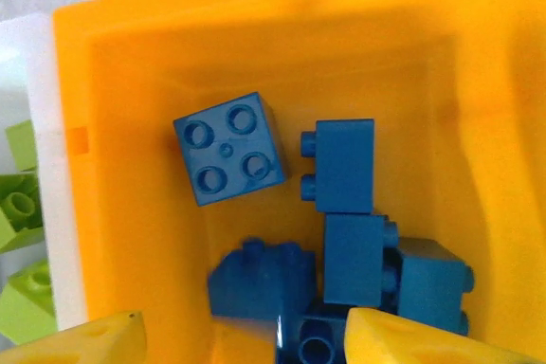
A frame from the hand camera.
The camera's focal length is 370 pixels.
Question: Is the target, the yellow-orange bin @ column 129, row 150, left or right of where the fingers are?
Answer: Hmm, left.

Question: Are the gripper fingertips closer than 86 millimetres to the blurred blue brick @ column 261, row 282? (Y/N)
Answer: Y

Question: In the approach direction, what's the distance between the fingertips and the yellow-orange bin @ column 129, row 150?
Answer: Around 3.4 centimetres to go.

